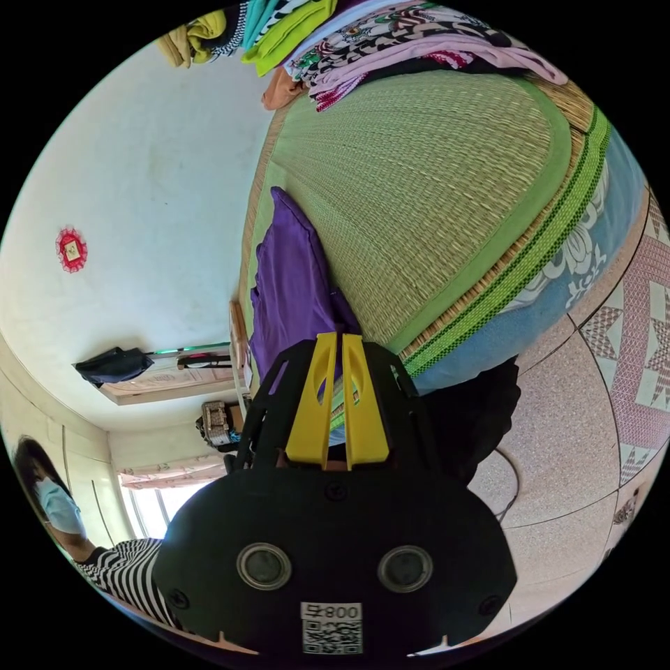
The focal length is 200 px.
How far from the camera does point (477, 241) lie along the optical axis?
0.346 ft

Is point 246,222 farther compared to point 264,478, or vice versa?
point 246,222

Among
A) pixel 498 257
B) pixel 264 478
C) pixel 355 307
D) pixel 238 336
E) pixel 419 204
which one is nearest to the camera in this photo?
pixel 264 478

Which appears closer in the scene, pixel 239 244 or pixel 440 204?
pixel 440 204

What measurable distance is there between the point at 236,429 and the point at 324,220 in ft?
10.226

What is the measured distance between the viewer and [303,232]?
1.009 feet

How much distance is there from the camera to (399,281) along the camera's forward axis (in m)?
0.167

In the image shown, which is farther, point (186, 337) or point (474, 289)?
point (186, 337)

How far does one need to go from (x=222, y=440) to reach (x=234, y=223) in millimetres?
2890

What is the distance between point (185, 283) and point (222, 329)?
1.948 ft

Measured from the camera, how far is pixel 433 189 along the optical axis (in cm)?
12.3

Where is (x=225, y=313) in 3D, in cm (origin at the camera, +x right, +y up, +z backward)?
(-94.5, 22.4, -146.6)

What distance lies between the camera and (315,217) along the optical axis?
0.286 metres

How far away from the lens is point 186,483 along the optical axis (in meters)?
2.232

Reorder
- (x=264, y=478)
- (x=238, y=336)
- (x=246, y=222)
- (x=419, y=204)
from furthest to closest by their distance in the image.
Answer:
(x=238, y=336) → (x=246, y=222) → (x=419, y=204) → (x=264, y=478)

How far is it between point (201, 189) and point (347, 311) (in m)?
1.133

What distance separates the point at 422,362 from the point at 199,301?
1.596m

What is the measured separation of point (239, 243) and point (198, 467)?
3.626 meters

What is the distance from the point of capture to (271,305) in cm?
51.8

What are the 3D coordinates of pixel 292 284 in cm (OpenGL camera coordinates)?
(-9.2, 11.0, -37.5)

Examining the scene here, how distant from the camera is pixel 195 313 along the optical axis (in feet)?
4.329

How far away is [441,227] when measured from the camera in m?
0.126

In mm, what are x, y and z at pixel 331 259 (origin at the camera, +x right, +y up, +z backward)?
(-10, 112, -261)
